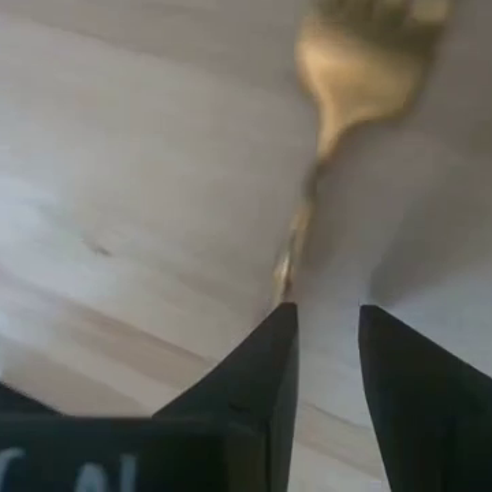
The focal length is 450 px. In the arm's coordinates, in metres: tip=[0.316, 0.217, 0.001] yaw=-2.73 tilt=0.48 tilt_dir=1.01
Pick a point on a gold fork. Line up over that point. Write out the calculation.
Gold fork: at (365, 62)
Spot straight below the gripper: (344, 301)
Error right in the image ≈ -0.001 m
Error up in the image ≈ 0.058 m
Image right, in the arm's axes = (cos(yaw), sin(yaw)) = (cos(-2.73), sin(-2.73)) = (-0.916, -0.400)
Image up, in the arm's axes = (-sin(yaw), cos(yaw)) = (0.400, -0.916)
Move = error right · image right + error up · image up = -0.001 · (-0.916, -0.400) + 0.058 · (0.400, -0.916) = (0.024, -0.053) m
Goal = tip + move = (0.316, 0.217) + (0.024, -0.053) = (0.340, 0.164) m
Distance to move = √(0.024² + (-0.053)²) = 0.058 m
Already lined up (within 0.02 m)? 0.058 ≥ 0.02, so no
